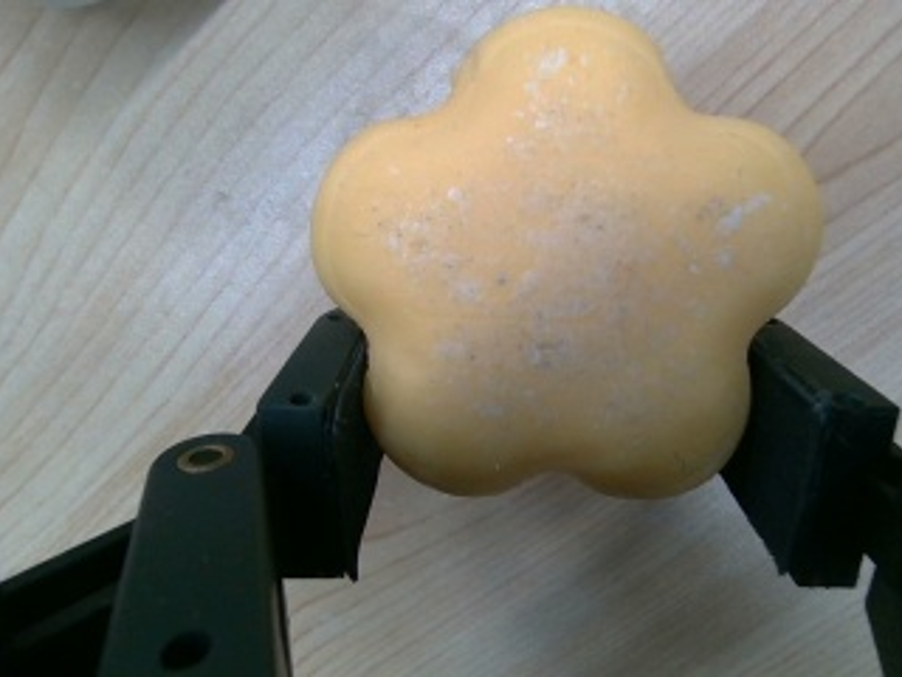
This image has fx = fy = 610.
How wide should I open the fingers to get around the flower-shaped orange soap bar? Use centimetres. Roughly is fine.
6
